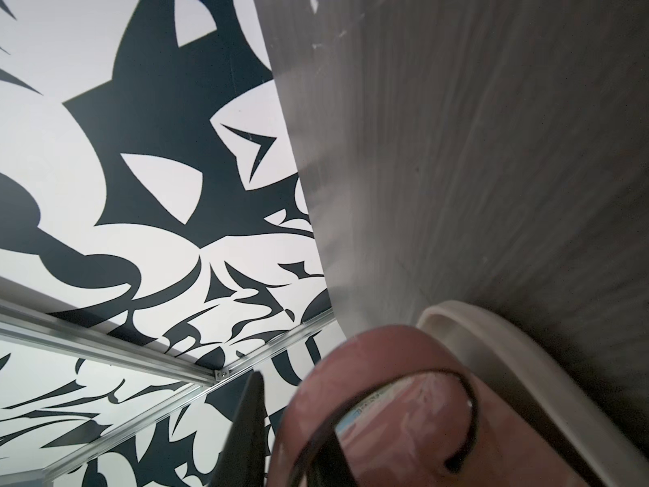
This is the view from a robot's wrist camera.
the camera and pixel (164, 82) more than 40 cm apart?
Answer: no
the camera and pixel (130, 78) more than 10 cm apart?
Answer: yes
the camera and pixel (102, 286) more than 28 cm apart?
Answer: yes
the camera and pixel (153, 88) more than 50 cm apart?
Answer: no
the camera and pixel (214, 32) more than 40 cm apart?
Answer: no
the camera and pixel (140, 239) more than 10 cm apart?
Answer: yes
